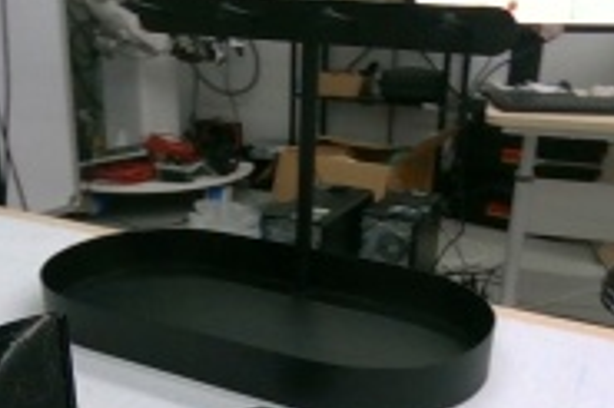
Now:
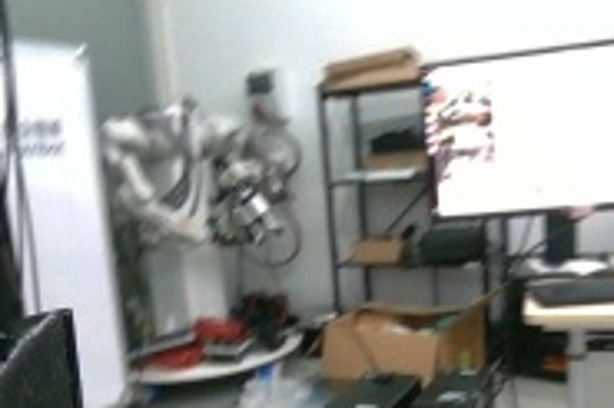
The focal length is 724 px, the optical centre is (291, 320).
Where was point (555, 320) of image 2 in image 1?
[513, 123]
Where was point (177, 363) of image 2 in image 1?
[127, 177]
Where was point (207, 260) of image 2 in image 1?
[164, 74]
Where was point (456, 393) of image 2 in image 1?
[406, 206]
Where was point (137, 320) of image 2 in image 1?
[88, 131]
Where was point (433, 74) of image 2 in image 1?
out of view
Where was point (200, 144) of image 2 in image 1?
out of view
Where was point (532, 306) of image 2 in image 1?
[493, 110]
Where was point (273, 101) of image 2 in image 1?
out of view
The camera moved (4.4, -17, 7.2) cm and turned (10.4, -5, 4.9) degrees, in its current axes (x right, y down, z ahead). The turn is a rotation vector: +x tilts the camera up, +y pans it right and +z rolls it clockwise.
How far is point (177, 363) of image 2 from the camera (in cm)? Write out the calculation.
Same point in image 1: (127, 177)
Lens distortion: small
Corrected for the turn = (127, 177) rotated by (-10.4, 5, -4.9) degrees = (189, 323)
Shift in y = 323 − 363 = -40 px
Pixels from centre = 323 − 320 = 3 px
Depth = (focal length × move down − pixels from centre × move ahead) / shift = (724 × (-17) − 3 × 7.2) / (-40) = (-12308 − 21.6) / (-40) = -12329.6 / (-40) = 308.2 cm
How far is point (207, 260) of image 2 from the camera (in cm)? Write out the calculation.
Same point in image 1: (164, 74)
Lens distortion: small
Corrected for the turn = (164, 74) rotated by (-10.4, 5, -4.9) degrees = (218, 224)
Shift in y = 224 − 260 = -36 px
Pixels from centre = 224 − 320 = -96 px
Depth = (focal length × move down − pixels from centre × move ahead) / shift = (724 × (-17) − (-96) × 7.2) / (-36) = (-12308 − (-691.2)) / (-36) = -11616.8 / (-36) = 322.7 cm
